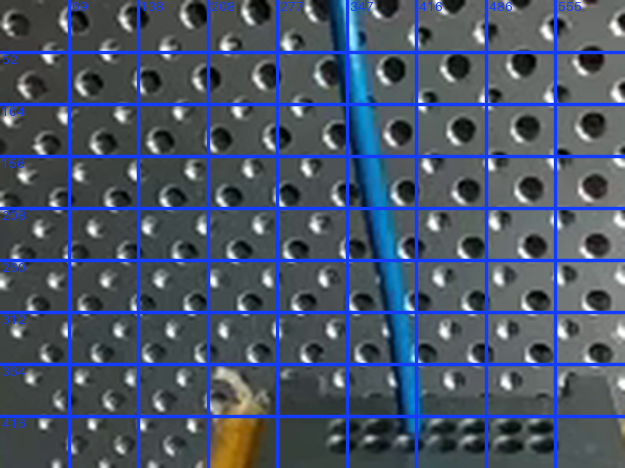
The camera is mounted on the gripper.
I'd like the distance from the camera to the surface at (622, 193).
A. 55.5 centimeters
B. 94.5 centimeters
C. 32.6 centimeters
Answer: C. 32.6 centimeters
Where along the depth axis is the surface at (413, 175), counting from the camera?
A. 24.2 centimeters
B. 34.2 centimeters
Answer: B. 34.2 centimeters
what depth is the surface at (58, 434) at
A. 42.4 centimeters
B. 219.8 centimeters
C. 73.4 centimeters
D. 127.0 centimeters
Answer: A. 42.4 centimeters
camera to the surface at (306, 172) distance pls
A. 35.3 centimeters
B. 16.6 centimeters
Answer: A. 35.3 centimeters
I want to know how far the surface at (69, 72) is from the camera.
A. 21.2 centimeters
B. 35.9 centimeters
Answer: B. 35.9 centimeters
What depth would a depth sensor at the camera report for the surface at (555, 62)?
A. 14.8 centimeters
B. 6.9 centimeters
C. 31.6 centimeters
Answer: C. 31.6 centimeters
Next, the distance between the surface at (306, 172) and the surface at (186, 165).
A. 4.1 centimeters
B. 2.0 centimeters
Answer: A. 4.1 centimeters
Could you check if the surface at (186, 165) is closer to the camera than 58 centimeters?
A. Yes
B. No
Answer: A. Yes
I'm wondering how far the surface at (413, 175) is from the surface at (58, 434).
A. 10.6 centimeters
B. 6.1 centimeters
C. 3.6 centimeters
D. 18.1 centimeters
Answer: D. 18.1 centimeters
